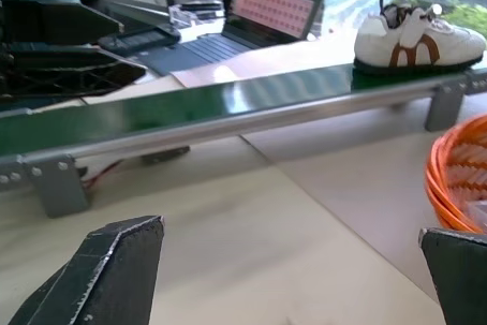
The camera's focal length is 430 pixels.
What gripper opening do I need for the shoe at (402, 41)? 6.6 cm
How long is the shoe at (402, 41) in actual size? 14.8 cm
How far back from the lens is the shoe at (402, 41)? 46.4 cm
